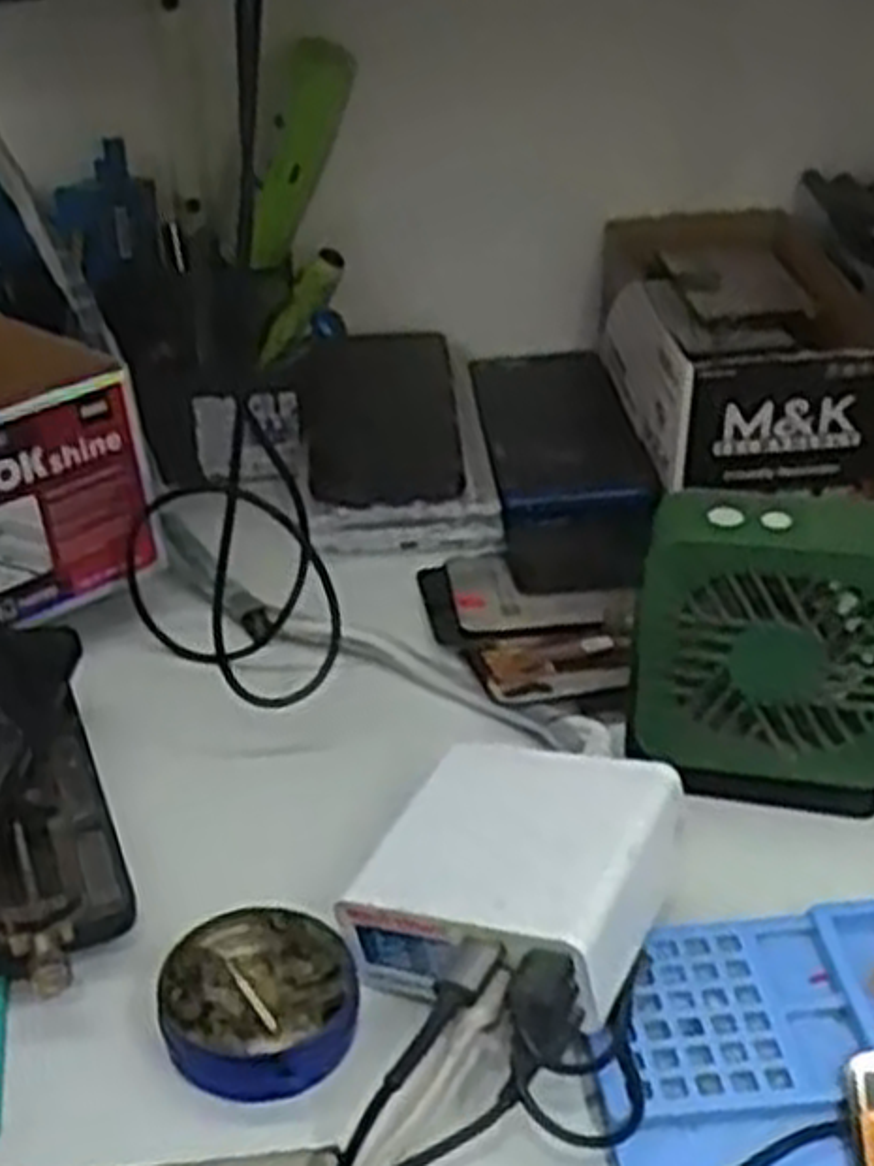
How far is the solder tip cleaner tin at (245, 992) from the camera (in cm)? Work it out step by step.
Edges: (156, 1001), (359, 1001)
Real size ~ 6.4 cm
Size in the image = 359 - 156 = 203 px
Focal length ~ 1450 px
Distance = focal length * real size / size in the image = 1450 * 6.4 / 203 = 45.7 cm
